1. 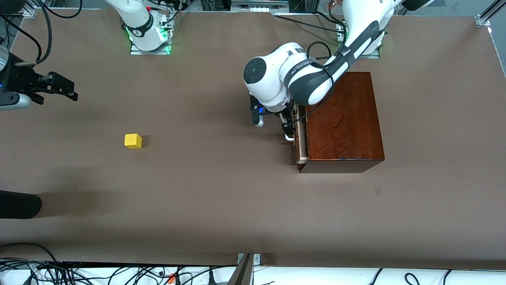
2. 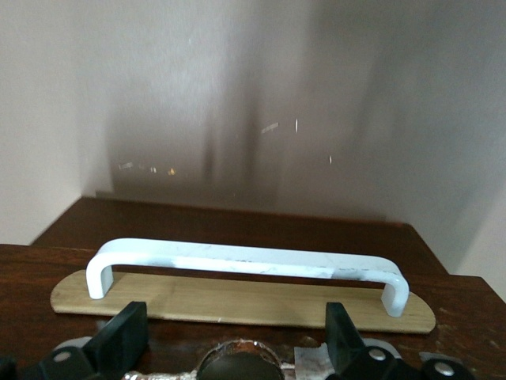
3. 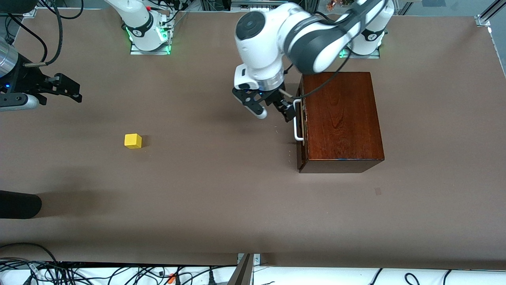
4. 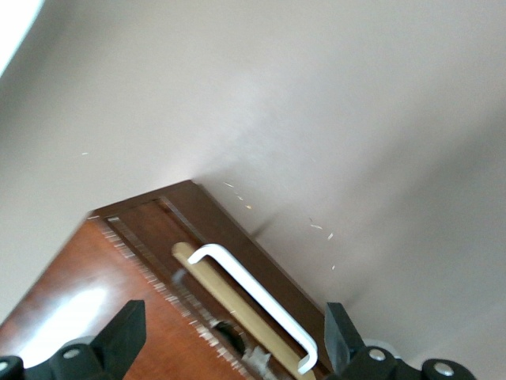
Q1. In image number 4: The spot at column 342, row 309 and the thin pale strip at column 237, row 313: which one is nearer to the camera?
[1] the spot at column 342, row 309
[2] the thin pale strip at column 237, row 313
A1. 1

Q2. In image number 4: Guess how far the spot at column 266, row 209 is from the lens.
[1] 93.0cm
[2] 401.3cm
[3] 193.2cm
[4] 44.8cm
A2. 4

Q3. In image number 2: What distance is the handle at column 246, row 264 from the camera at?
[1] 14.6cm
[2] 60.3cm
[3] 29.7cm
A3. 1

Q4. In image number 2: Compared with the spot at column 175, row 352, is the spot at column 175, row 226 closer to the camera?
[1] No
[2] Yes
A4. 1

